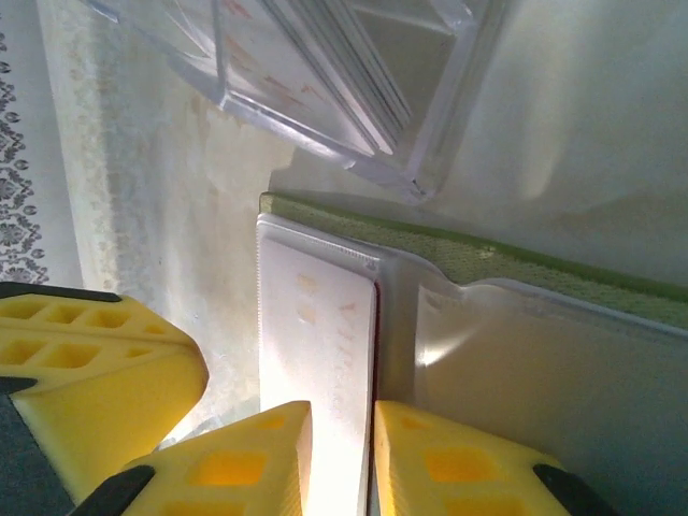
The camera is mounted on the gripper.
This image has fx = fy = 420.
**Question:** From the viewpoint of this shot, is the card at (317, 323) under 200 millimetres away?
A) Yes
B) No
**Answer:** A

**Question:** Measured from the camera, is the surface at (209, 187) farther than the surface at (569, 86)?
A) Yes
B) No
**Answer:** A

**Question:** does the surface at (89, 348) sit further than 50 millimetres away from the lens
A) Yes
B) No
**Answer:** A

**Question:** Compare the surface at (56, 160) with the surface at (292, 220): which one is closer to the camera?
A) the surface at (56, 160)
B) the surface at (292, 220)
**Answer:** B

